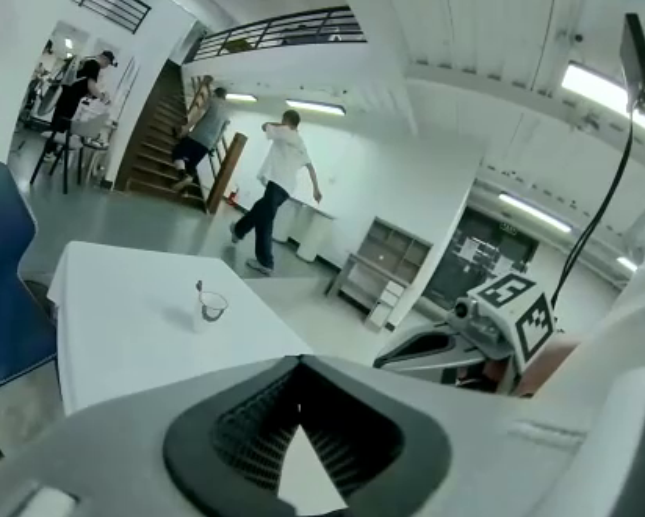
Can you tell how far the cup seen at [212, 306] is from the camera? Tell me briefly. The camera sees the cup seen at [212, 306] at a depth of 1.8 feet.
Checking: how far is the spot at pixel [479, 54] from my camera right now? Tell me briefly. From the viewpoint of this photo, the spot at pixel [479, 54] is 4.8 feet away.
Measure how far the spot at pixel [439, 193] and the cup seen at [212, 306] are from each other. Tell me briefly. The distance from the spot at pixel [439, 193] to the cup seen at [212, 306] is 11.4 feet.
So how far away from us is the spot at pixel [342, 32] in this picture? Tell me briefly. Seen from the camera, the spot at pixel [342, 32] lies at a depth of 8.1 feet.
